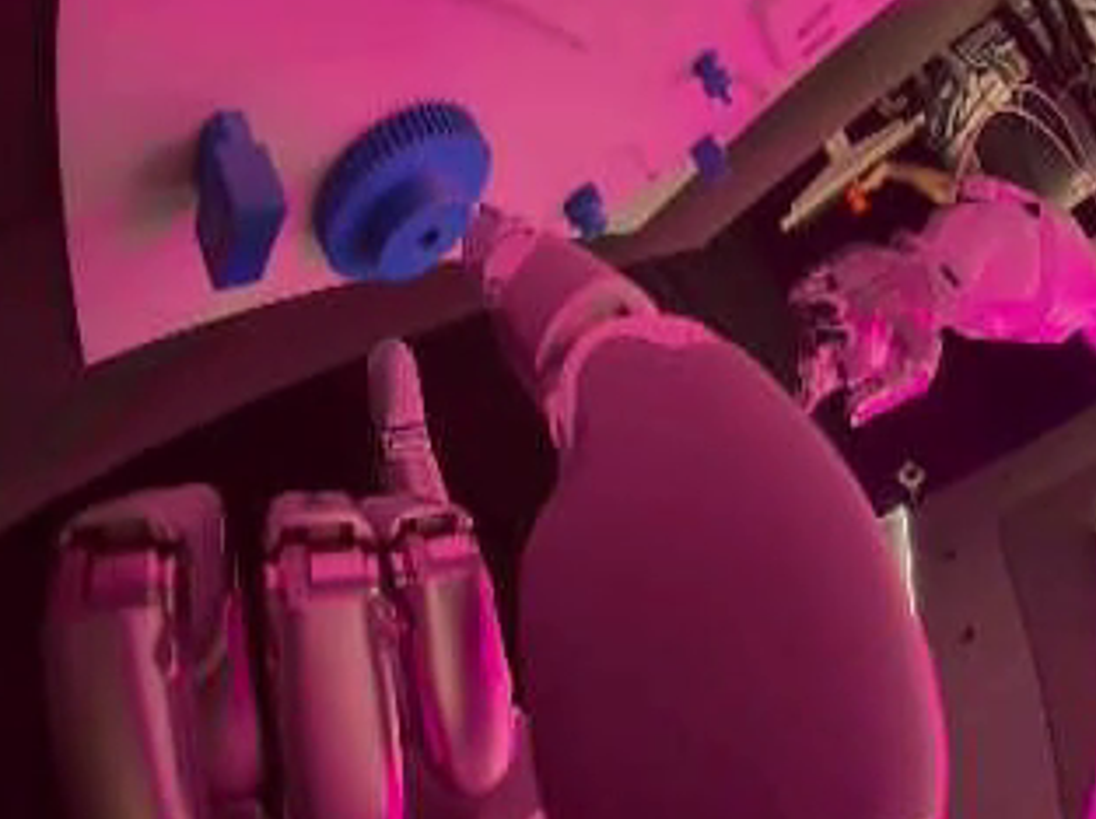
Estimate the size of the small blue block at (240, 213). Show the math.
True span ~ 3.1 cm
Endpoints: (234, 112), (245, 283)
Span in the image = sqrt((245 - 234)**2 + (283 - 112)**2) = 171 px
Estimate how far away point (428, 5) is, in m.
0.093
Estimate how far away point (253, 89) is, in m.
0.083
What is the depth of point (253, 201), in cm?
7.9
